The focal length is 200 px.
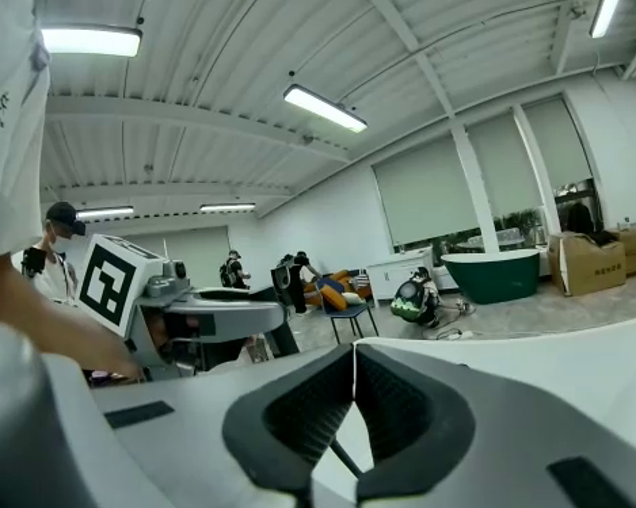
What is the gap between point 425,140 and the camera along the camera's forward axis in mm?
2593

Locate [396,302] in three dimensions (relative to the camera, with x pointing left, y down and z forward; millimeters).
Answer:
(-766, 497, 1914)

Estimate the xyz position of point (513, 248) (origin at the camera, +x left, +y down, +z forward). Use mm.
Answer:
(-2743, -36, 2117)

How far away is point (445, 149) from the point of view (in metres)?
2.481

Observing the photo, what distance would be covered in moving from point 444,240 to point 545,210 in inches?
61.01

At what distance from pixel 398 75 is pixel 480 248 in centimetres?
259.4

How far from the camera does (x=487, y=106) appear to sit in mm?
1805

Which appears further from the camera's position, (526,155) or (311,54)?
(526,155)

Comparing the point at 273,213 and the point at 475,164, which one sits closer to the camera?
the point at 475,164

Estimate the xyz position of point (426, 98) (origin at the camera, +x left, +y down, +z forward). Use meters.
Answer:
(-1.334, -2.044, 1.995)

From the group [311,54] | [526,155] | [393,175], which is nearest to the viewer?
[311,54]

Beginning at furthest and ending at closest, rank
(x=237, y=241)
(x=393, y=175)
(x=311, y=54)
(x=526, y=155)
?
(x=237, y=241) → (x=393, y=175) → (x=526, y=155) → (x=311, y=54)

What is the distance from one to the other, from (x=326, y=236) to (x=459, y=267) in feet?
8.843

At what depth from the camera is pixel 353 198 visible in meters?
3.638

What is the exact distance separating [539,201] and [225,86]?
12.805ft

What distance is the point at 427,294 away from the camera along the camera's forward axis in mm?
1912

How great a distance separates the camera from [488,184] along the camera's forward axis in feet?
7.096

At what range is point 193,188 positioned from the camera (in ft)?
10.495

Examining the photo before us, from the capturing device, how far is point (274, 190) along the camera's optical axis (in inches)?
166.22

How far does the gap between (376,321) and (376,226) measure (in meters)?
1.626

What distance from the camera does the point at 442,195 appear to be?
8.736ft

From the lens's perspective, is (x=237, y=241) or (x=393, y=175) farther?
(x=237, y=241)

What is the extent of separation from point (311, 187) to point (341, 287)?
8.780 feet
